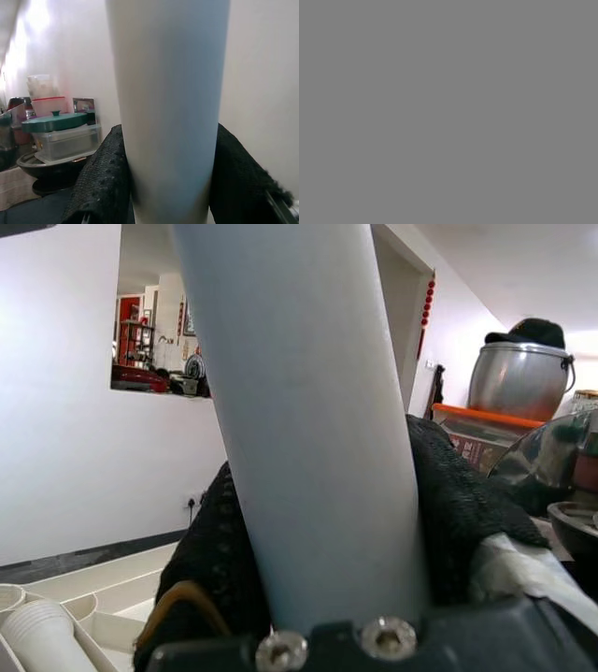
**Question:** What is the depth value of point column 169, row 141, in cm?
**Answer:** 5.7 cm.

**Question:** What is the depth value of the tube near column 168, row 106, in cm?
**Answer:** 5.5 cm.

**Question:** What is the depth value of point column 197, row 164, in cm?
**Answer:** 6.2 cm.

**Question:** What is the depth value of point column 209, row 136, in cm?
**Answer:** 6.1 cm.

